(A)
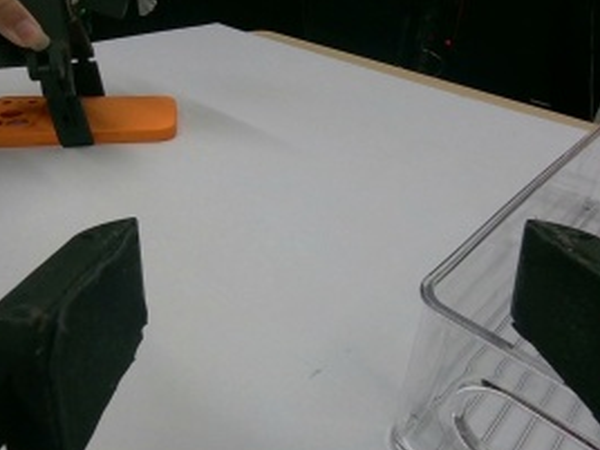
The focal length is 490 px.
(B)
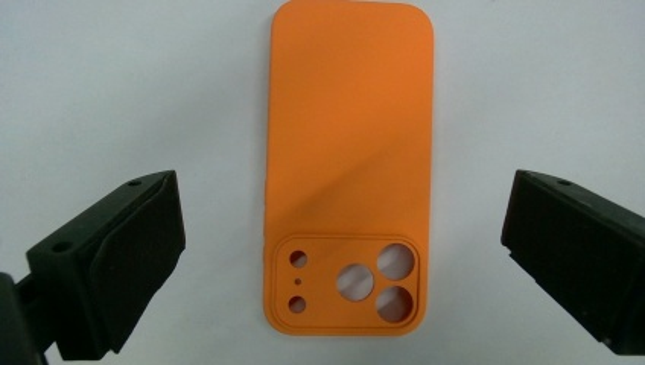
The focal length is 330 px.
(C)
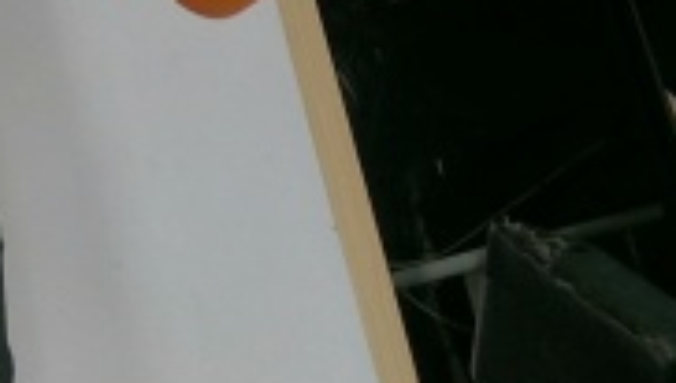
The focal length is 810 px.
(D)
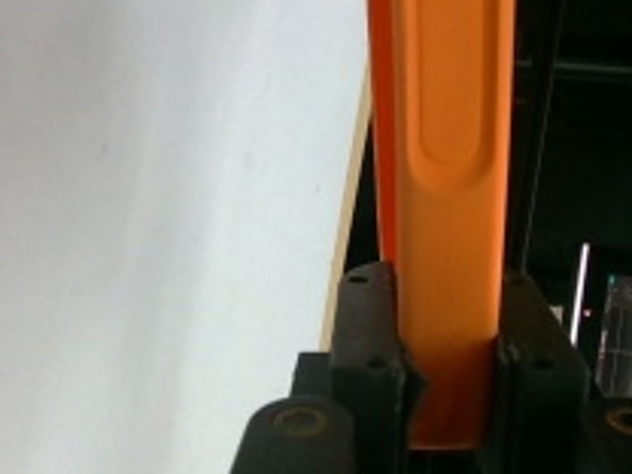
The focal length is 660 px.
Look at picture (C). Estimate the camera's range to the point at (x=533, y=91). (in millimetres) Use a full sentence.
The range from the camera to the point at (x=533, y=91) is 1900 millimeters.
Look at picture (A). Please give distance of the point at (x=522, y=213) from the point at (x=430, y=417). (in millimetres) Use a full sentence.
The point at (x=522, y=213) and the point at (x=430, y=417) sit about 88 millimeters from each other.
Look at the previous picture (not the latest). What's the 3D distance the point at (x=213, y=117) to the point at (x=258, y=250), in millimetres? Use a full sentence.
The segment joining the point at (x=213, y=117) and the point at (x=258, y=250) has a length of 65 millimeters.
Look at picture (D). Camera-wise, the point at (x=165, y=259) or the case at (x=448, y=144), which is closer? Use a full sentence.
Of the point at (x=165, y=259) and the case at (x=448, y=144), the one in front from the camera's view is the case at (x=448, y=144).
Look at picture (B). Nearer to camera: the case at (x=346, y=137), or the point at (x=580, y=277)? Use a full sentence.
Of the case at (x=346, y=137) and the point at (x=580, y=277), the one in front from the camera's view is the point at (x=580, y=277).
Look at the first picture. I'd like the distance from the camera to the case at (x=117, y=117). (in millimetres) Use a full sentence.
Along the camera's viewing axis, the case at (x=117, y=117) is 385 millimeters out.
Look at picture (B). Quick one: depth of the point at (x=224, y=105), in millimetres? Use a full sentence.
The photo places the point at (x=224, y=105) at a depth of 159 millimeters.
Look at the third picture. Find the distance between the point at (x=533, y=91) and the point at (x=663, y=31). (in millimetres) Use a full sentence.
Between the point at (x=533, y=91) and the point at (x=663, y=31), the distance is 293 millimeters.
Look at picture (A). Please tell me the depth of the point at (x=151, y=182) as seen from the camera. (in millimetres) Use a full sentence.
The point at (x=151, y=182) is at a depth of 327 millimeters.
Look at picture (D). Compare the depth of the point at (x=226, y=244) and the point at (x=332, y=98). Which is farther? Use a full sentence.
Depth comparison of the point at (x=226, y=244) and the point at (x=332, y=98): the farther is the point at (x=332, y=98).
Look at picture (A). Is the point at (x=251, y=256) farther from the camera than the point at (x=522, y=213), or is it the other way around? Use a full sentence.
For the point at (x=251, y=256) versus the point at (x=522, y=213), the deeper object is the point at (x=251, y=256).
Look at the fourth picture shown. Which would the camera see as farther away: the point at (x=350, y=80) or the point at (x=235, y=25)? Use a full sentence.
Of the point at (x=350, y=80) and the point at (x=235, y=25), the more distant from the viewpoint is the point at (x=350, y=80).
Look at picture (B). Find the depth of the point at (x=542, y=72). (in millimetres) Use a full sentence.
The camera sees the point at (x=542, y=72) at a depth of 166 millimeters.
